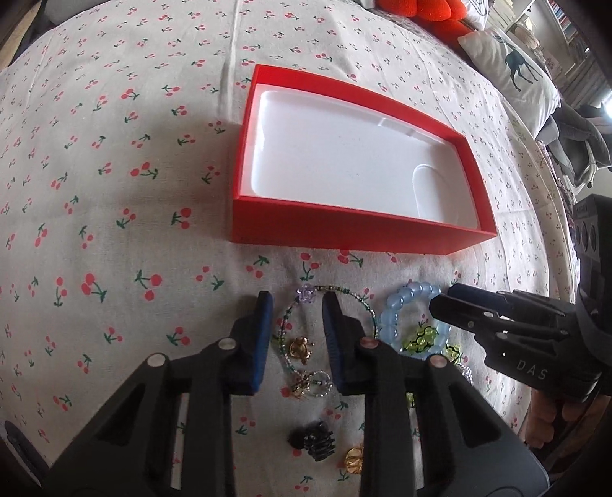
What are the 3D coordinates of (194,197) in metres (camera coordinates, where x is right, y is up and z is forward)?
(-0.060, 0.025, 0.128)

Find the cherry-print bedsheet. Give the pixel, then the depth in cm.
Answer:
(115, 191), 11.0 cm

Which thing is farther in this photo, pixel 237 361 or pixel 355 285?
pixel 355 285

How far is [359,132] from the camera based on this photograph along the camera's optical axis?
0.441 ft

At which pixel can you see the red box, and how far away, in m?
(356, 229), 0.112 m

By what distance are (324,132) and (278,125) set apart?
0.091 feet

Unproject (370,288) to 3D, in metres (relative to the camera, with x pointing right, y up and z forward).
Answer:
(0.048, -0.031, 0.144)

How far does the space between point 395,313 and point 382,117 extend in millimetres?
135

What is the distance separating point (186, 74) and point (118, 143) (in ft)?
0.279

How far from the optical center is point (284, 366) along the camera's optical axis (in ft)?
0.382

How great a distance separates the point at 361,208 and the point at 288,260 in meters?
0.051

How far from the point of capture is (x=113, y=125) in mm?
120

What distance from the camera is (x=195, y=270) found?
116mm

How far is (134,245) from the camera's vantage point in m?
0.107

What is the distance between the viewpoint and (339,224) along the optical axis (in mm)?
107

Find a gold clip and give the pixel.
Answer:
(354, 461)

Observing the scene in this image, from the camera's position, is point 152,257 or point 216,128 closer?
point 152,257

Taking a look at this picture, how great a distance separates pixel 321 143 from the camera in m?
0.125

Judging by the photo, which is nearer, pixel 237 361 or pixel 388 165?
pixel 237 361

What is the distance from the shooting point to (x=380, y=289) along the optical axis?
0.146m
